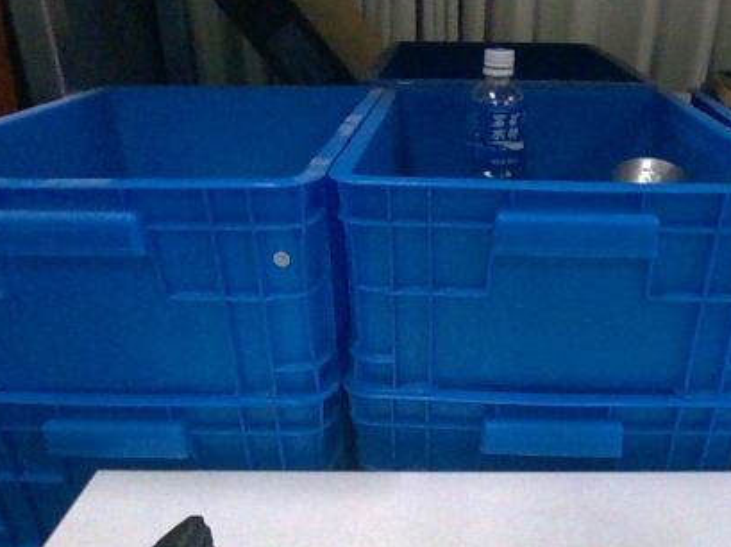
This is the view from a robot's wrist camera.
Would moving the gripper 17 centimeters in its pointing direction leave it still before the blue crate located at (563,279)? Yes
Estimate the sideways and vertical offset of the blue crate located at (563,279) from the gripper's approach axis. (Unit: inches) Right 3 inches, then down 5 inches
